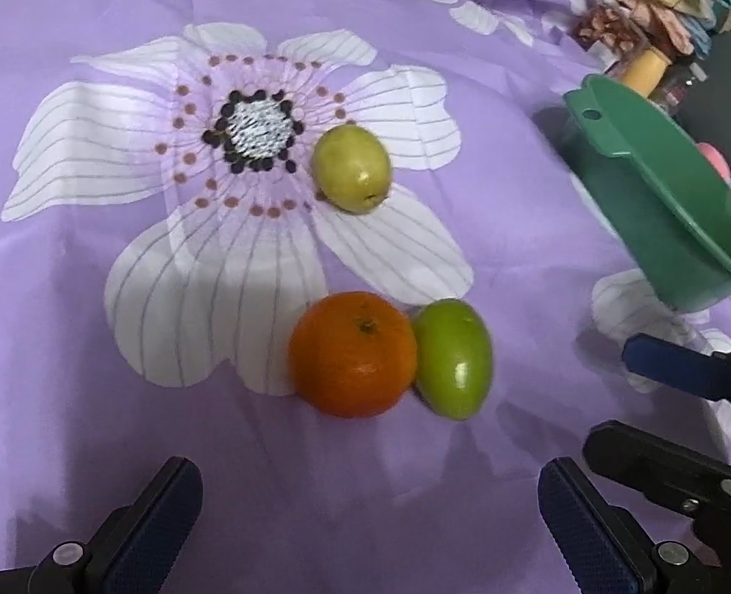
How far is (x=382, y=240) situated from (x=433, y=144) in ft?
0.256

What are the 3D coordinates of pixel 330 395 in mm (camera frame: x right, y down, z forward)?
(-11, 30, 131)

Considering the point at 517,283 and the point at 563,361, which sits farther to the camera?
the point at 517,283

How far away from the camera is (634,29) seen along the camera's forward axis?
50.9cm

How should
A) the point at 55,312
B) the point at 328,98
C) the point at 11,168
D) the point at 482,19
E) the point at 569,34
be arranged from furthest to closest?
the point at 569,34
the point at 482,19
the point at 328,98
the point at 11,168
the point at 55,312

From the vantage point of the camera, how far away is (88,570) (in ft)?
0.191

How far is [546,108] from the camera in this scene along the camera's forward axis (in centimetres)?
35.2

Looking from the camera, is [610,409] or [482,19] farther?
[482,19]

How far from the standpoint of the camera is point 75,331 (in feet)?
0.361

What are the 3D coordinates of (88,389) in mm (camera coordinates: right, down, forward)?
(-78, 24, 106)

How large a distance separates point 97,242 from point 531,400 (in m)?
0.183

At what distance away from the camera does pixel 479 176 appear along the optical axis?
24.5cm

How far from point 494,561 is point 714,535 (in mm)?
72

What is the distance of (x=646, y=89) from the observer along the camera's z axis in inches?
25.77

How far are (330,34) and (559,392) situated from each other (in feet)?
0.879

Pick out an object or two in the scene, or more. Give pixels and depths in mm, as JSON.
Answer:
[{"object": "green mango", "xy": [454, 358], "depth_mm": 149}, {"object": "yellow-green guava", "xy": [353, 168], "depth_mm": 189}, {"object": "orange", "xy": [353, 353], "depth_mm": 132}]

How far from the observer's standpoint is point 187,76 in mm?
184

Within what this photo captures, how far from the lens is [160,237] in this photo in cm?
15.6
